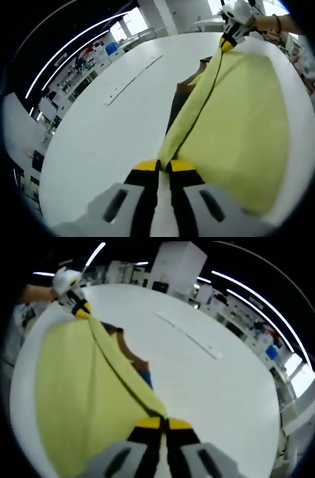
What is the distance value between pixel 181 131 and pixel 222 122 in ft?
0.198

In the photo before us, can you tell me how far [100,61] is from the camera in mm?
1769

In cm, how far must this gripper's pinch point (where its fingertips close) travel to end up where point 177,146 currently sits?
2.5

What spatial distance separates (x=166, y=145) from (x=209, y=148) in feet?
0.179

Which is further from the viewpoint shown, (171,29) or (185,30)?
(185,30)

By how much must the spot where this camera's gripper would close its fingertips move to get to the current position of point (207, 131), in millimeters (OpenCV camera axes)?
(64, -30, 5)

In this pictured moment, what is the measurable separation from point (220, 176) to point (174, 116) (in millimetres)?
113

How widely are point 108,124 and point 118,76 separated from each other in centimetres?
28.1

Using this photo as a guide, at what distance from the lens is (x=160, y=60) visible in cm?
34.8

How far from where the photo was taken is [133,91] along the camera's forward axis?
0.887 feet

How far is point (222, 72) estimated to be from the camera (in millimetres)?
186

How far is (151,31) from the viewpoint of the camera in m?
1.933

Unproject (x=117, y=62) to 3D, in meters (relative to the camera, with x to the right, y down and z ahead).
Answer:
(-0.348, -0.414, 0.675)

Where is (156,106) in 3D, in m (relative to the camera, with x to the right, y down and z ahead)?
(-0.011, -0.018, 0.200)

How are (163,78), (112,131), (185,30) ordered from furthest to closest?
(185,30), (163,78), (112,131)

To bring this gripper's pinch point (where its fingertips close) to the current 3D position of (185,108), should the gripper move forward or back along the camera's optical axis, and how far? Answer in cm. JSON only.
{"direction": "forward", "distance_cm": 2.5}

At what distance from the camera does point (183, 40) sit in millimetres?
462

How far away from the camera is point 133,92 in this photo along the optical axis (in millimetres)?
268

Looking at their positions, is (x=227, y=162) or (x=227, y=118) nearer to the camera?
(x=227, y=162)

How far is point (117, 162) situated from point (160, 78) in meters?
0.219

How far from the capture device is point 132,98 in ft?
0.820

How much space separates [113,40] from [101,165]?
299.18 inches

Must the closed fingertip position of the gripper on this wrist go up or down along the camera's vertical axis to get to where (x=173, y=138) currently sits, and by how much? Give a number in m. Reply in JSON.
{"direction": "up", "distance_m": 0.023}

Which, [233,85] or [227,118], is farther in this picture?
[233,85]

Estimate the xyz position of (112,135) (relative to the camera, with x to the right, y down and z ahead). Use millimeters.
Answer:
(-105, 42, 198)

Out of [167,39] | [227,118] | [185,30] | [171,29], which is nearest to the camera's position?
[227,118]

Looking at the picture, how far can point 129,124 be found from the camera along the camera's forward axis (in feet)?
0.651
